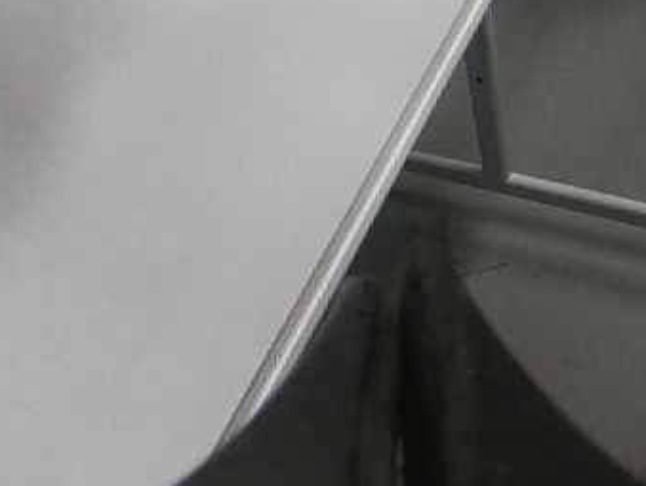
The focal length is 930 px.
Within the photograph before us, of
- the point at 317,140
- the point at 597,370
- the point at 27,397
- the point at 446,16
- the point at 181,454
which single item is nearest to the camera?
the point at 27,397

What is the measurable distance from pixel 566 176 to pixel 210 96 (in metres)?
1.118

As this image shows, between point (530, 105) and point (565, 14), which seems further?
point (565, 14)

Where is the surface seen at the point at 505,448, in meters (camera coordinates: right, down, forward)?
(0.016, 0.018, 0.083)

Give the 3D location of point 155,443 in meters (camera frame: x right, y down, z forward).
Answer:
(-0.074, 0.088, 0.444)

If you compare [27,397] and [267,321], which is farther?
[267,321]

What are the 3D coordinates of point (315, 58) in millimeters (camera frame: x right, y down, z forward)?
(-5, -100, 501)

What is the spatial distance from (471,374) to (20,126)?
35.8 centimetres

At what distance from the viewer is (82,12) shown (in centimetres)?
43.3

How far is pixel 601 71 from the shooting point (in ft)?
5.271

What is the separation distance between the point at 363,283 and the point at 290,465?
0.040 meters

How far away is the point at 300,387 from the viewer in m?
0.095

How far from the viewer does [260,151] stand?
0.479m

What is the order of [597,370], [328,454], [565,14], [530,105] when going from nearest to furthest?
[328,454]
[597,370]
[530,105]
[565,14]

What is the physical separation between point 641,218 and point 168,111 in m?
1.011

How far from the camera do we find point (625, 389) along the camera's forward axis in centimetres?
125.6

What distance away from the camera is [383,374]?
0.105 meters

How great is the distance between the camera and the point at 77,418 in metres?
0.424

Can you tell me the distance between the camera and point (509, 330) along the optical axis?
134.7cm

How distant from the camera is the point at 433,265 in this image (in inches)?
4.46

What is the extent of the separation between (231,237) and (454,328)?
373 millimetres

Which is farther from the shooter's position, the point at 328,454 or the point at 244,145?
the point at 244,145

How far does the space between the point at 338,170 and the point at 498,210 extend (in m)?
1.006
